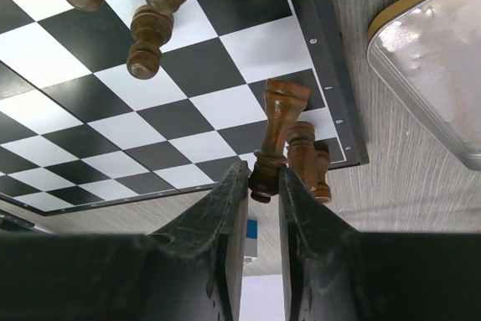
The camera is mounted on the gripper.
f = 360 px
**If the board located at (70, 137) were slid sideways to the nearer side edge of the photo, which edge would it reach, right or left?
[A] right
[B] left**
B

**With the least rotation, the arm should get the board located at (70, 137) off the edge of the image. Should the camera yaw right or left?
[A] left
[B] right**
B

